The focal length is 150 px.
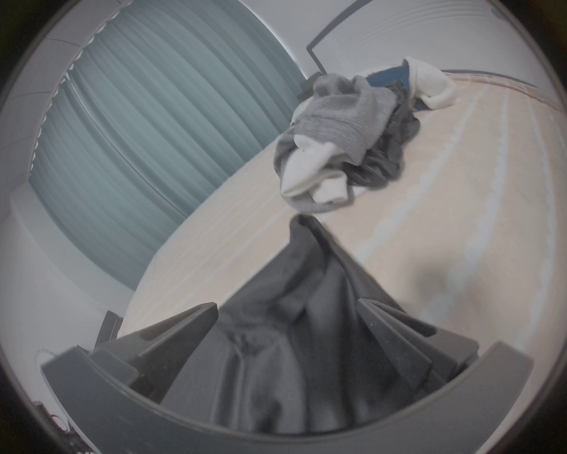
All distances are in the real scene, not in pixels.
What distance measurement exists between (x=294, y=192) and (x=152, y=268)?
3.624 ft

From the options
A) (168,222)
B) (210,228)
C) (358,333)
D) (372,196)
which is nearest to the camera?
(358,333)

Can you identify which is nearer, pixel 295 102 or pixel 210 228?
pixel 210 228

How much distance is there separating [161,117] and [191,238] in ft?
3.99

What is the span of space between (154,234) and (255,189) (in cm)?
161.8

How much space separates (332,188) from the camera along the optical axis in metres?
0.17

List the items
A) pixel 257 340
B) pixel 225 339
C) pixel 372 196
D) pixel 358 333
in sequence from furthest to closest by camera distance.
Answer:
1. pixel 372 196
2. pixel 225 339
3. pixel 257 340
4. pixel 358 333

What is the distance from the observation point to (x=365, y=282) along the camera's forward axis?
102 mm

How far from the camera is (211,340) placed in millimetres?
154

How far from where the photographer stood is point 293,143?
9.32 inches

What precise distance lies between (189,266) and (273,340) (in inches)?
13.78

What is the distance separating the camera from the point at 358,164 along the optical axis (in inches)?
5.46

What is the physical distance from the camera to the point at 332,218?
0.593 ft

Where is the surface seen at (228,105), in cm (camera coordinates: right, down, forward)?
(-45.3, -101.2, 102.0)

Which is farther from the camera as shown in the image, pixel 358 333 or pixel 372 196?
pixel 372 196

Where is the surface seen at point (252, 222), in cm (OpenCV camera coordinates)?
(-6.0, -0.9, 30.1)

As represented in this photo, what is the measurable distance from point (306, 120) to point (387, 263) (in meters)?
0.17

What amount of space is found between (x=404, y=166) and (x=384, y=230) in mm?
108

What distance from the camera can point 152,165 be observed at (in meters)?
1.06

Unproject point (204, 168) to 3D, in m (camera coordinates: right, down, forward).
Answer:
(-0.705, -0.529, 1.225)

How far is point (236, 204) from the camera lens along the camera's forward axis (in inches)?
17.62

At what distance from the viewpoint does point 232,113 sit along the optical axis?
41.96 inches

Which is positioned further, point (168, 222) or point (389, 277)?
point (168, 222)
